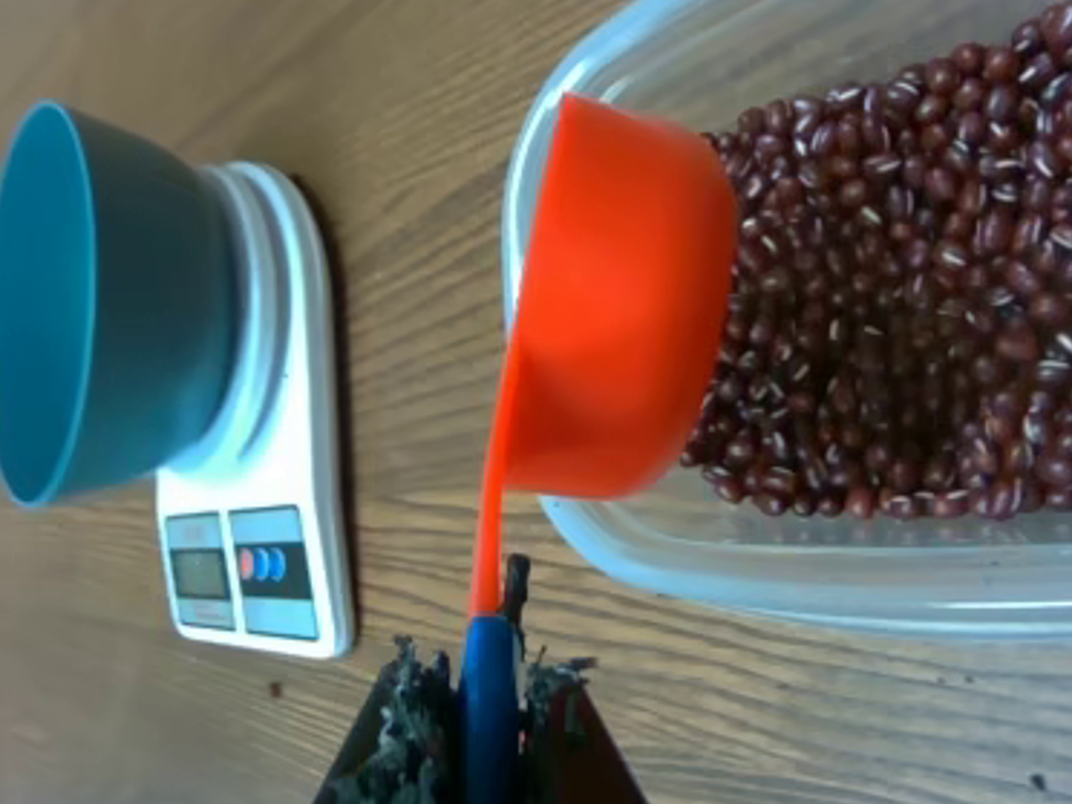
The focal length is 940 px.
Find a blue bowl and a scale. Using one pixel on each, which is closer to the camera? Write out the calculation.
Blue bowl: pixel (110, 315), depth ≈ 32.7 cm
Scale: pixel (246, 491), depth ≈ 40.9 cm
Compare the depths: 32.7 < 40.9
Closer: blue bowl
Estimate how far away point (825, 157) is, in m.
0.200
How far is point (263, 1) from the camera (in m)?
0.472
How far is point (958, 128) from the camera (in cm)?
18.5
